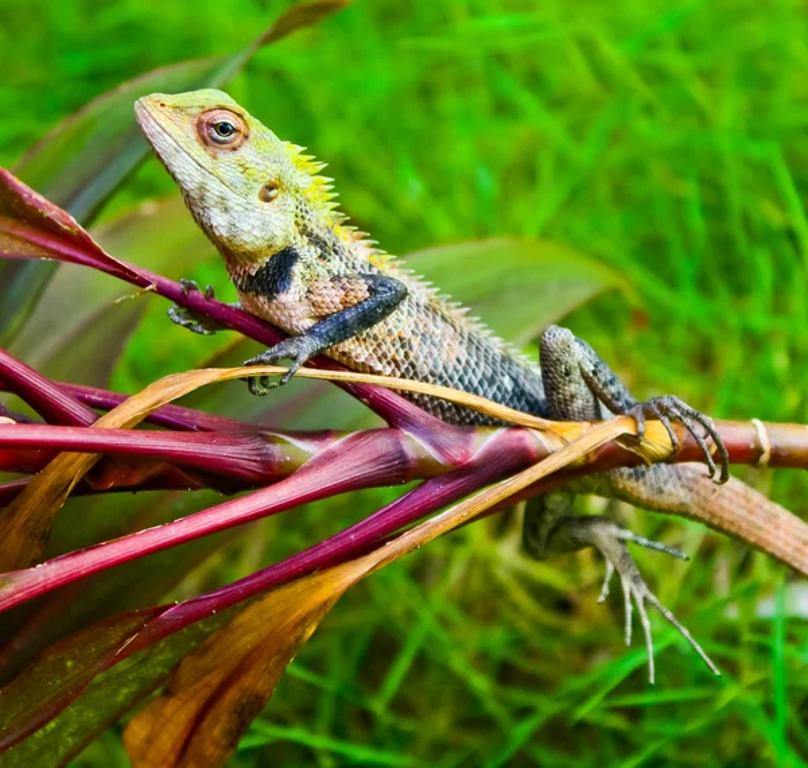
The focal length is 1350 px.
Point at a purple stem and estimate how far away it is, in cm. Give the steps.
Position in the image: (348, 539)
Opposite edges: (109, 660), (533, 446)
Apparent span = sqrt((533 - 109)^2 + (660 - 446)^2) = 475 px
True span ≈ 8.5 cm
Distance from the camera = focal length * true span / apparent span = 1350 * 8.5 / 475 = 24.2 cm
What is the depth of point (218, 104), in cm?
28.4
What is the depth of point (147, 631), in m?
0.23
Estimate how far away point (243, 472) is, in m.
0.24
